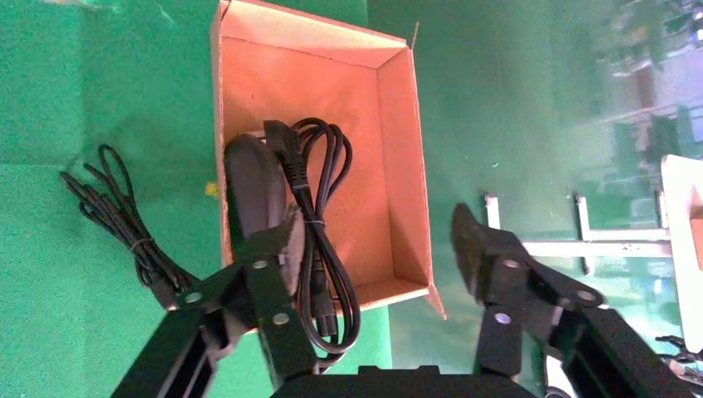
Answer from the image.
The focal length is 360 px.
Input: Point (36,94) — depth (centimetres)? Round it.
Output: 23
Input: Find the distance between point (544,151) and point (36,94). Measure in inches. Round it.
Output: 82
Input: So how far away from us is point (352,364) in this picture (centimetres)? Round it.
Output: 35
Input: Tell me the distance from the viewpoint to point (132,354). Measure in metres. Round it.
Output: 0.25
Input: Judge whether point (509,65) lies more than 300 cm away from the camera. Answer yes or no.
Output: no
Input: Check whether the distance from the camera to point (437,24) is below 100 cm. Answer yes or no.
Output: no
